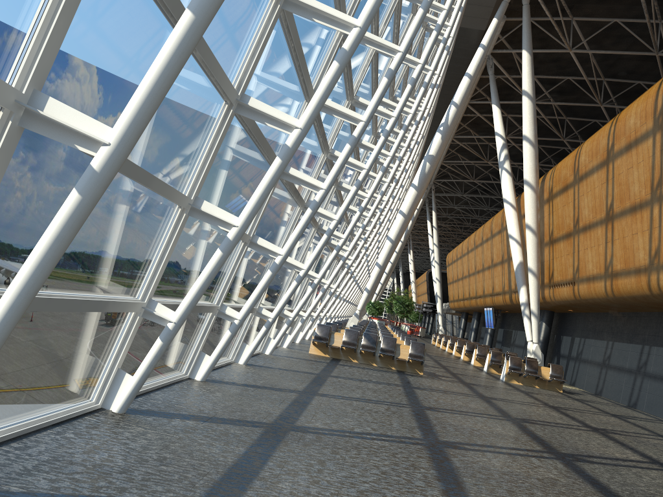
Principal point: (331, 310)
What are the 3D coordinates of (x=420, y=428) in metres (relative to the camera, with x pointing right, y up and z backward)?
(1.22, -1.61, -7.81)

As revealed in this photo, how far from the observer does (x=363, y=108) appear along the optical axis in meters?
10.9

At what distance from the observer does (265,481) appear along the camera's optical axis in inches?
173

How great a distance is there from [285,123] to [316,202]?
2653mm

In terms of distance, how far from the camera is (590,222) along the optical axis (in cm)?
1772

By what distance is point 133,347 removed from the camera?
20.0 ft

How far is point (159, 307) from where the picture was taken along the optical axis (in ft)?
18.6

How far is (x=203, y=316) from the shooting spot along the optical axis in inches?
317

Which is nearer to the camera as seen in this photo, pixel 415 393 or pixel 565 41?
pixel 415 393

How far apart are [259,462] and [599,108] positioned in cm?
4126

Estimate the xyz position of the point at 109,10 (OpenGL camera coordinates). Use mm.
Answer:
(-1314, 1777, -3381)

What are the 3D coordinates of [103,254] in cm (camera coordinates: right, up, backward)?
(-183, 45, -458)

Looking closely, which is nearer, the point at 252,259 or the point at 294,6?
the point at 294,6

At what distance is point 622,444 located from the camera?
9666 millimetres

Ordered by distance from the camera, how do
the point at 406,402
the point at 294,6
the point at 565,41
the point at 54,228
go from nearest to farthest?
the point at 54,228 → the point at 294,6 → the point at 406,402 → the point at 565,41

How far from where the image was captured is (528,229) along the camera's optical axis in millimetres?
22403

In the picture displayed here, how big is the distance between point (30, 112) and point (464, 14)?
24.0m

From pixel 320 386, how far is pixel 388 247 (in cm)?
1386

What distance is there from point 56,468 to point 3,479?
39 cm

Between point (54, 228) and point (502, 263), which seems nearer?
point (54, 228)

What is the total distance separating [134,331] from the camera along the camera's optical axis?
5687mm

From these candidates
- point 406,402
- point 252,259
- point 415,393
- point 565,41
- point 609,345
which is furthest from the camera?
point 565,41

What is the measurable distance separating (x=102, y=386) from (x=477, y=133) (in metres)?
44.8
